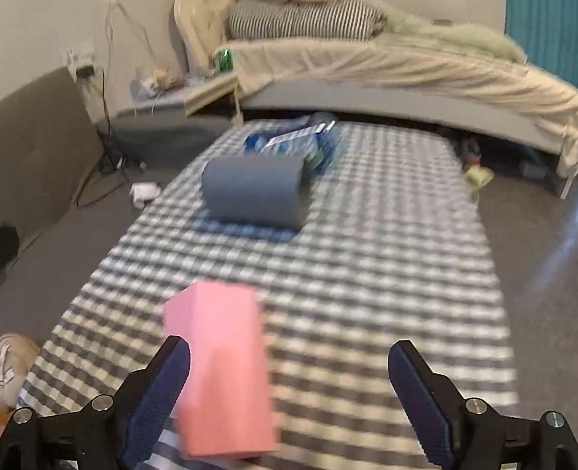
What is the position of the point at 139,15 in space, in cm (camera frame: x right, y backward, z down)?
(-69.7, -104.6, -105.5)

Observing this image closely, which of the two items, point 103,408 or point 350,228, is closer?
point 103,408

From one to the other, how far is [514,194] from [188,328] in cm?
161.6

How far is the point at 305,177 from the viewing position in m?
0.319

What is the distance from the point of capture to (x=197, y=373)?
13.7cm

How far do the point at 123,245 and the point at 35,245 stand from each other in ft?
2.206

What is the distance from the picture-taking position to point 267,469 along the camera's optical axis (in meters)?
0.141

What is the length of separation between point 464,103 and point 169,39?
148.4 centimetres

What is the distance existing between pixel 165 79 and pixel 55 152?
66.7 centimetres

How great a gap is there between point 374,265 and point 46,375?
31.4 cm

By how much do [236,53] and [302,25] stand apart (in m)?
0.368

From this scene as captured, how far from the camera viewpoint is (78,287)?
21.50 inches

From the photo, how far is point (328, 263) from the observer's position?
26.9 cm

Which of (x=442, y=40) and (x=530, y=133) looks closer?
(x=530, y=133)

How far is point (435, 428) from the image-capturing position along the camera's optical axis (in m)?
0.065

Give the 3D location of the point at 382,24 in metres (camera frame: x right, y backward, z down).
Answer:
(0.541, -1.432, -1.248)

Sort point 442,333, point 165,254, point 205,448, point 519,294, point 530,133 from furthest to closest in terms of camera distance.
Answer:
point 530,133 > point 519,294 > point 165,254 > point 442,333 > point 205,448

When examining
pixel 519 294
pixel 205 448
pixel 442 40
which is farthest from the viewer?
pixel 442 40

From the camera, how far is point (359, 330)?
0.700 feet

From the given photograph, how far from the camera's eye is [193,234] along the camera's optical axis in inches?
12.41

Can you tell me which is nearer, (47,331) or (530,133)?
(47,331)

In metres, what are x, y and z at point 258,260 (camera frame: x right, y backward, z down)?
(-0.027, -0.278, 0.023)

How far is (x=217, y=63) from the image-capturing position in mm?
1343
